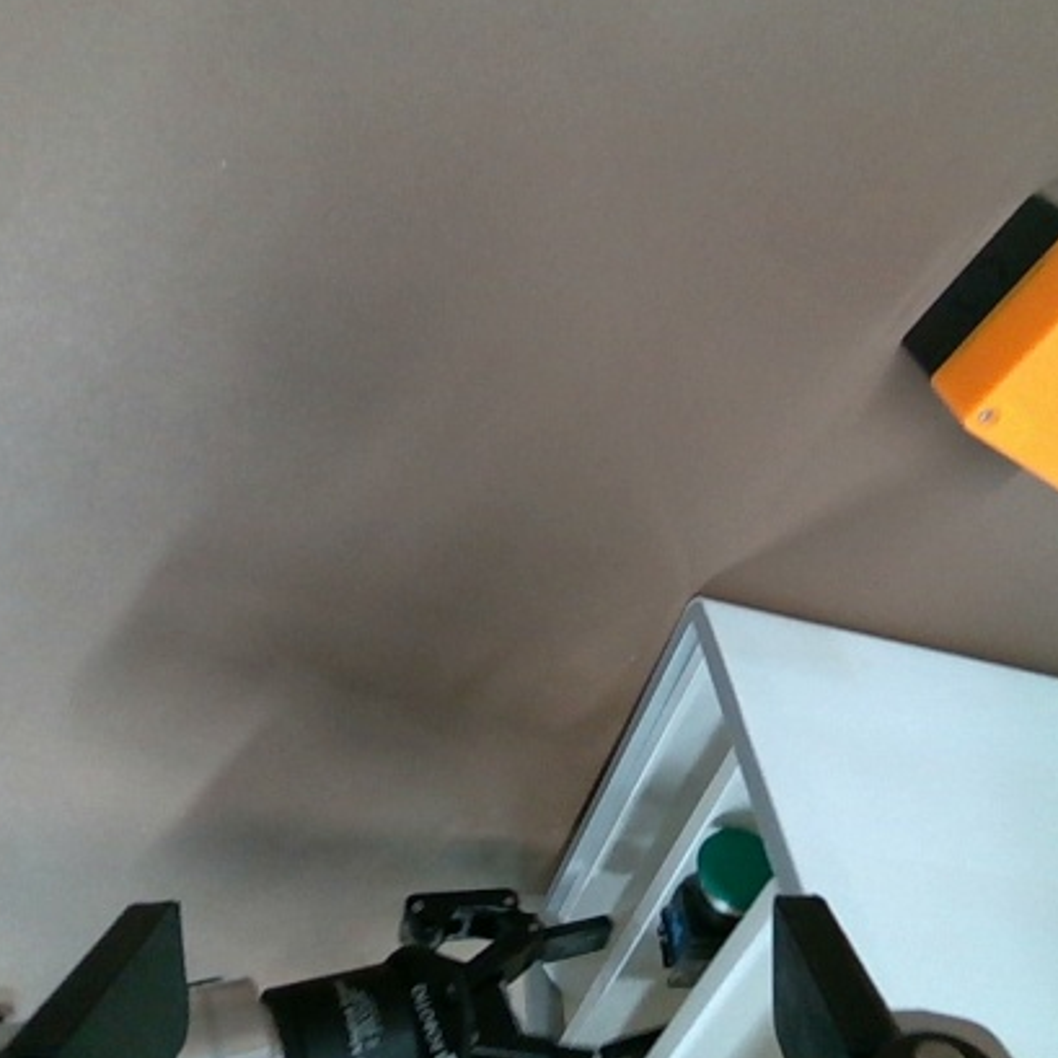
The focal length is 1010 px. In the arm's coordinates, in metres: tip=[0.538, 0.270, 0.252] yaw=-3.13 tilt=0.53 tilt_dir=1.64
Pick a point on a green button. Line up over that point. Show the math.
Green button: pixel (738, 862)
Going straight down, the gripper lands at: (484, 297)
Error right in the picture ≈ 0.101 m
Error up in the picture ≈ -0.215 m
Picture right, in the arm's axes = (cos(yaw), sin(yaw)) = (cos(-3.13), sin(-3.13)) = (-1.000, -0.012)
Picture up, in the arm's axes = (-sin(yaw), cos(yaw)) = (0.012, -1.000)
Move = error right × picture right + error up × picture up = 0.101 × (-1.000, -0.012) + (-0.215) × (0.012, -1.000) = (-0.104, 0.214) m
Goal = tip + move = (0.538, 0.270) + (-0.104, 0.214) = (0.434, 0.484) m
Distance to move = √((-0.104)² + 0.214²) = 0.238 m
Lined up already (within 0.02 m)? 0.238 ≥ 0.02, so no
